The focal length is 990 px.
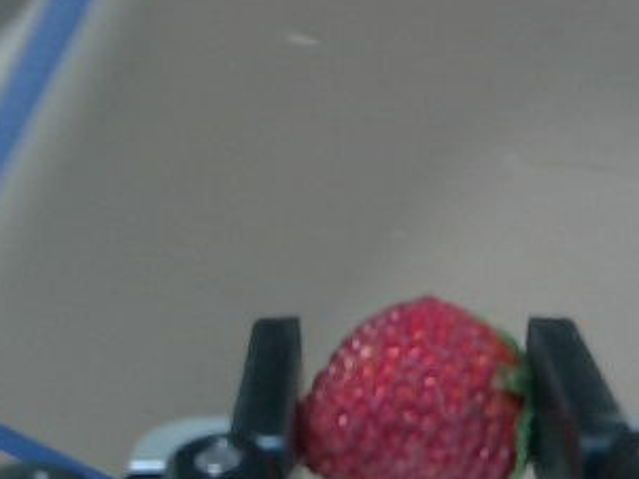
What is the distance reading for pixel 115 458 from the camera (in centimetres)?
31.1

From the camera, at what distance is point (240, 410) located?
13.0 cm

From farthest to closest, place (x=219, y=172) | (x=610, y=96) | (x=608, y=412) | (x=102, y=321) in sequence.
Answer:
(x=102, y=321), (x=219, y=172), (x=610, y=96), (x=608, y=412)

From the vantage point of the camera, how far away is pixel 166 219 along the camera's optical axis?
262mm

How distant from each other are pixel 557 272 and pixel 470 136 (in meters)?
0.046

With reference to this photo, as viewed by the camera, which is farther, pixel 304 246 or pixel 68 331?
pixel 68 331

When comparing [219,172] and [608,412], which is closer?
[608,412]

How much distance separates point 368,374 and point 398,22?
0.351 ft

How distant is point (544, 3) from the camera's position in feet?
0.720

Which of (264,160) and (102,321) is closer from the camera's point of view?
(264,160)

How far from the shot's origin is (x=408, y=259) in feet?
0.856

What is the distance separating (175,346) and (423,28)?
0.386 ft

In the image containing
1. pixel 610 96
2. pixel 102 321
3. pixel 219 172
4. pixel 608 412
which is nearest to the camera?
pixel 608 412

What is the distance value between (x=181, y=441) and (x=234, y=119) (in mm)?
128

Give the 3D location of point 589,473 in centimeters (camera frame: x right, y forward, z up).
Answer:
(3.1, 11.7, -2.7)

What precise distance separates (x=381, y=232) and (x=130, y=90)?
0.073 metres

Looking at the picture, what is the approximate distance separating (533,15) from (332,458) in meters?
0.122

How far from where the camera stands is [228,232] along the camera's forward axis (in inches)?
10.31

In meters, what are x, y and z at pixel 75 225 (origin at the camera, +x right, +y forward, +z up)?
(-0.064, 0.265, 0.004)

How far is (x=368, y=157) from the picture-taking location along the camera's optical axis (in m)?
0.246

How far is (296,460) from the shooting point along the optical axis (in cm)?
13.3

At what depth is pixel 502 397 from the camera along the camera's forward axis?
0.146 metres

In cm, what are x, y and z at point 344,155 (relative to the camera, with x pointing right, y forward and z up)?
(0.6, 24.6, 2.1)
